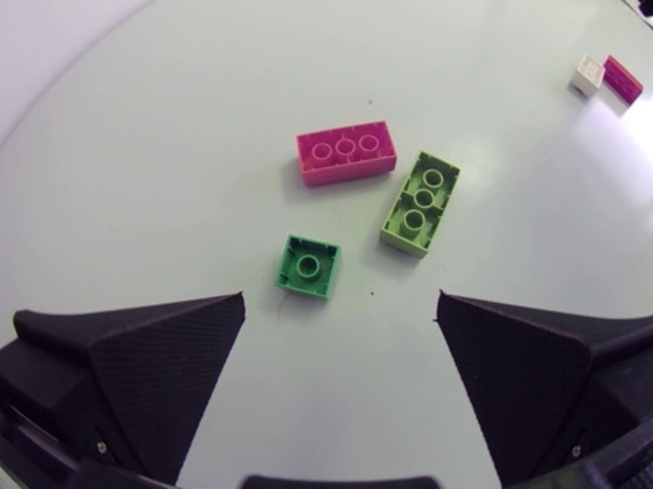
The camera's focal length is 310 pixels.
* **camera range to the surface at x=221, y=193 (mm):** 221
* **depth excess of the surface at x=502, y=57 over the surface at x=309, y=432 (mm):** 71
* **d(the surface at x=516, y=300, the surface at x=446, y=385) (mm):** 73
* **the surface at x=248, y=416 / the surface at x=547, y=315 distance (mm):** 182
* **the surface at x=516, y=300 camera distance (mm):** 179
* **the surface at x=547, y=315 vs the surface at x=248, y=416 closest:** surface at x=547, y=315
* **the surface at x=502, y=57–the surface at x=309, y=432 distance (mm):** 375
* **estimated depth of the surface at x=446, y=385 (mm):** 170
